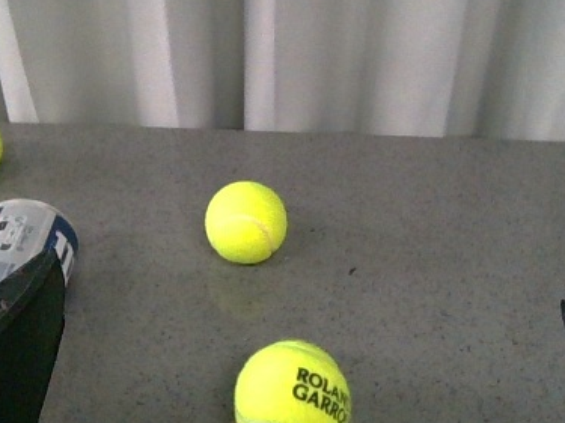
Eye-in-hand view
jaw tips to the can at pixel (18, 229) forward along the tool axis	255mm
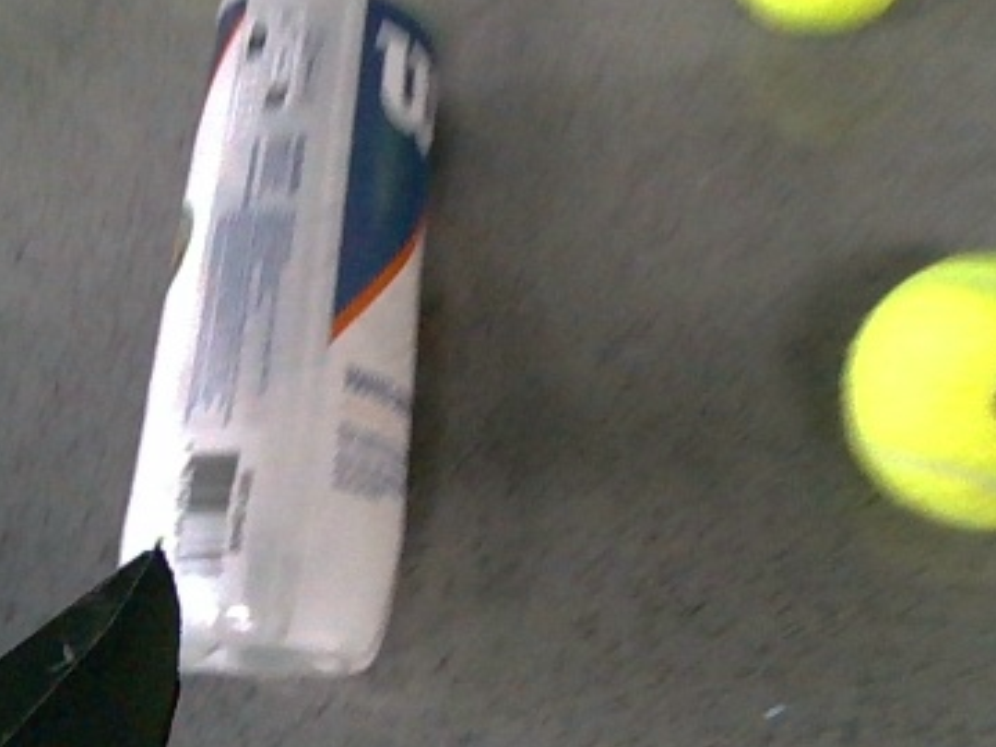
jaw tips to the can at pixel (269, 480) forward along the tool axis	146mm
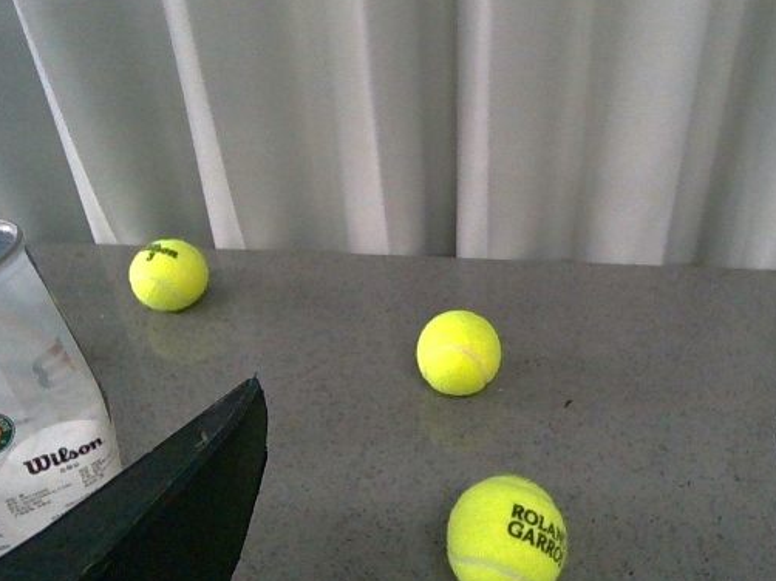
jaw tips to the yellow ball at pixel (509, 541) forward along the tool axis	124mm
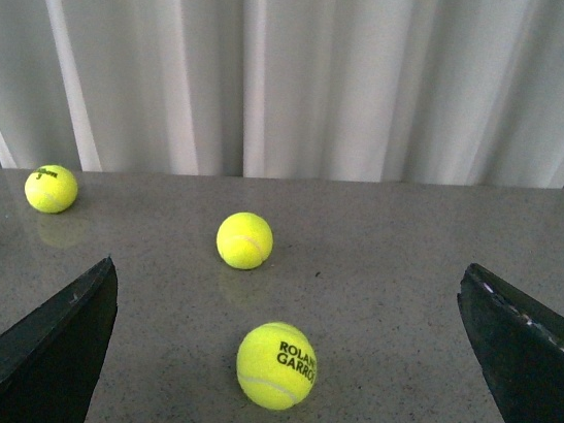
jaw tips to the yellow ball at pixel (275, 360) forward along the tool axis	128mm
